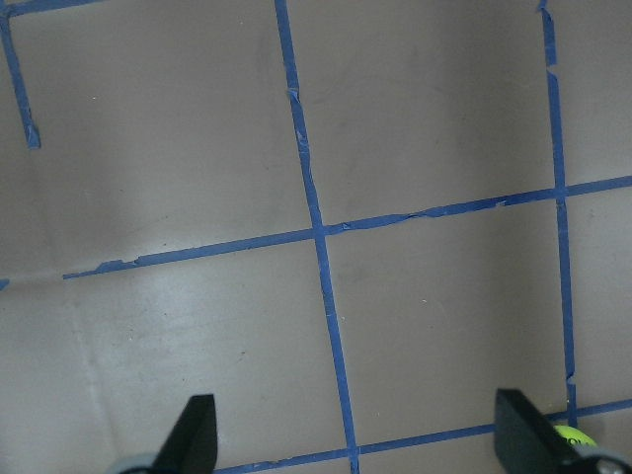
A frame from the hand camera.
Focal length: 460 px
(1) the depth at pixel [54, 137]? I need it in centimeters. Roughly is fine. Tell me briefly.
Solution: 41 cm or so.
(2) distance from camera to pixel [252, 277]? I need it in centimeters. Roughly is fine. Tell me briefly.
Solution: About 44 cm from the camera.
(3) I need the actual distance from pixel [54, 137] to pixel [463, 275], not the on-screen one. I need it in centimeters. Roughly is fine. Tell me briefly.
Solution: Best guess: 41 cm.
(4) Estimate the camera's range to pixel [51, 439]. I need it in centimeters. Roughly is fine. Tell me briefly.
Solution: That's 47 cm.
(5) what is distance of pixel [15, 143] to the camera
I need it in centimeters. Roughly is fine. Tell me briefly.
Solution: 41 cm, roughly.
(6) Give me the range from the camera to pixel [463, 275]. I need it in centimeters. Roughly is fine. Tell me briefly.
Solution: Looks like 45 cm.
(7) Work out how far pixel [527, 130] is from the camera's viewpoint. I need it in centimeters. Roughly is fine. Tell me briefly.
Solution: Roughly 43 cm from the viewpoint.
